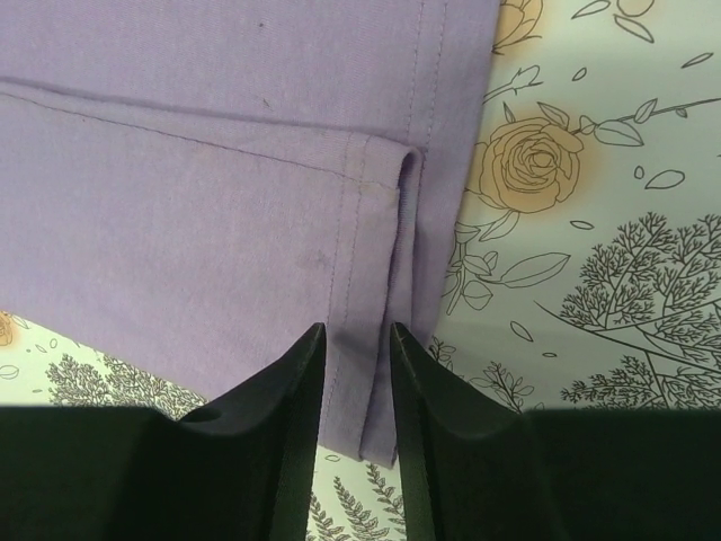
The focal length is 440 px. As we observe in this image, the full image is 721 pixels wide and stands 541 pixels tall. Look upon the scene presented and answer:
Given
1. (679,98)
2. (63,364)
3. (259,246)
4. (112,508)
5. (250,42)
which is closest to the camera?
(112,508)

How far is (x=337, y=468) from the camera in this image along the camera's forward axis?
0.185 m

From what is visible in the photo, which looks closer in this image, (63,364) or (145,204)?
(145,204)

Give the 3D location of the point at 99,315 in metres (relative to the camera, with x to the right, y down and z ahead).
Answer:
(-0.120, 0.018, 0.202)

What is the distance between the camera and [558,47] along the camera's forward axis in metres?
0.112

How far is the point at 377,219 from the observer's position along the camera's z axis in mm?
140

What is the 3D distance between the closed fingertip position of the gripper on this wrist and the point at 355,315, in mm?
8

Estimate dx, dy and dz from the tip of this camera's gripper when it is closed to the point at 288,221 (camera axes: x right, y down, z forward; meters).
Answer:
(-0.023, -0.038, 0.004)

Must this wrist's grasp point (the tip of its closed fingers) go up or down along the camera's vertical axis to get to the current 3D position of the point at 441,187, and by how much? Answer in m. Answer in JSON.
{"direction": "up", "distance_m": 0.045}

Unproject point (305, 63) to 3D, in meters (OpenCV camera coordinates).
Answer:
(-0.017, -0.064, 0.134)

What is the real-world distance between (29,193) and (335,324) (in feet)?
0.497

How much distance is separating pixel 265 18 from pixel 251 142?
0.037 m

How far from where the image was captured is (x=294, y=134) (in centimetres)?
14.2

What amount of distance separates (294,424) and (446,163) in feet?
0.277

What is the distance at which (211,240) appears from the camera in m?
0.167

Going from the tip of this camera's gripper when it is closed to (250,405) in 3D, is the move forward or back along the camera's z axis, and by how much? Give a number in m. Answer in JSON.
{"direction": "back", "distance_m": 0.068}

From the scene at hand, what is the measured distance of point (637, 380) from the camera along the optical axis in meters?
0.131

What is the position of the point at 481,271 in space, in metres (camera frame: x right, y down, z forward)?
(0.037, -0.001, 0.137)

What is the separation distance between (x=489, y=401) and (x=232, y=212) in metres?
0.114

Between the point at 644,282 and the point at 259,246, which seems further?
the point at 259,246

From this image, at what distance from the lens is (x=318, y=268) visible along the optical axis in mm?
155

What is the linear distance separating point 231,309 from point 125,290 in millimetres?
55

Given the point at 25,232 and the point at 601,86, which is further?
the point at 25,232

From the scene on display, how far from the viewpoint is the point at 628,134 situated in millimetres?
113

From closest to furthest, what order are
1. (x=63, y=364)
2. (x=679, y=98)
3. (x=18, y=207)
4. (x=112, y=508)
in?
(x=112, y=508) < (x=679, y=98) < (x=18, y=207) < (x=63, y=364)

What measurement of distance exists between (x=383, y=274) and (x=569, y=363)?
0.064 m

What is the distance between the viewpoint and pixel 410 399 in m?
0.084
